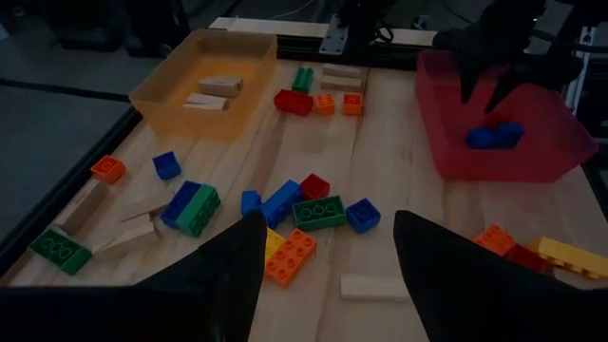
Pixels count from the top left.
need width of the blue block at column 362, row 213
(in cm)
It's about 3.7 centimetres across.
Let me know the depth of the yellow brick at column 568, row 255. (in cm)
33.3 centimetres.
